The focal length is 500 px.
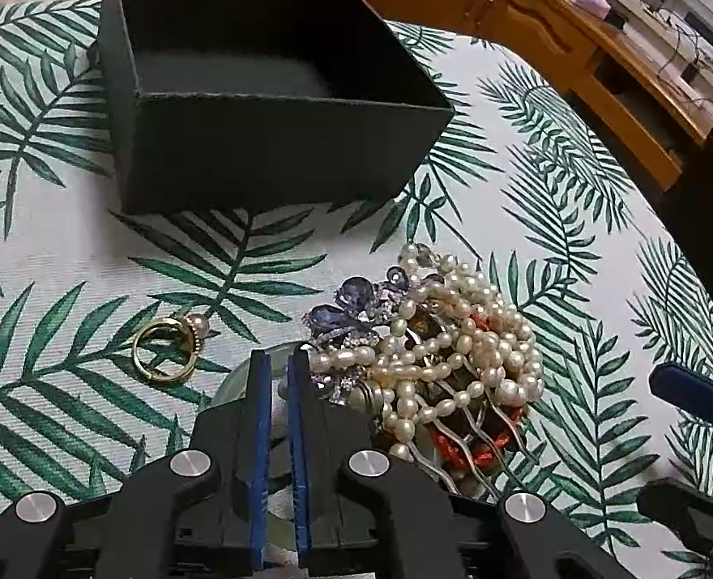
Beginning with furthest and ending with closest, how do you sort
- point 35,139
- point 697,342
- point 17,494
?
point 697,342
point 35,139
point 17,494

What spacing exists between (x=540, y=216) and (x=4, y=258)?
0.918 feet

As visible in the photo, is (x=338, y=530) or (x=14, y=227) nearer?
(x=338, y=530)

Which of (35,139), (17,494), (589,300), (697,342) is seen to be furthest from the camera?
(697,342)

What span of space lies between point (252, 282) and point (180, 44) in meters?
0.15

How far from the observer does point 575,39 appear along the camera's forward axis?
3.746ft

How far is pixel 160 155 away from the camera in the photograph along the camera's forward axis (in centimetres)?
14.7

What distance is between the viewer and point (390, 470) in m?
0.08

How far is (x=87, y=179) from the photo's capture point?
16.9cm

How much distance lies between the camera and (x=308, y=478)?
0.08 metres

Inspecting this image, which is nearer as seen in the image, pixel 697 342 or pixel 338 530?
pixel 338 530

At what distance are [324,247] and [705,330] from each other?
0.32 m

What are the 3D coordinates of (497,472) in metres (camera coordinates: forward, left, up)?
(0.175, -0.054, -0.069)

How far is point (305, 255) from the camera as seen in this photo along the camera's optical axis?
195 mm

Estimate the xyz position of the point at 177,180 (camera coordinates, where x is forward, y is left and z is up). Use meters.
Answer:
(0.162, 0.062, 0.037)

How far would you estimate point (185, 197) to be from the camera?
0.563ft

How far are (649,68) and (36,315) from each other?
151.1cm

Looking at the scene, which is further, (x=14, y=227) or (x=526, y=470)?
(x=526, y=470)

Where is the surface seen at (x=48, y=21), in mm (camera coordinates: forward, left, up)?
(205, 165, 146)

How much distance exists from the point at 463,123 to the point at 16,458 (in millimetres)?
305

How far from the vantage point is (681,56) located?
46.97 inches

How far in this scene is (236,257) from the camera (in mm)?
181

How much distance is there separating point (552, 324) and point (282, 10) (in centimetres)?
22.1
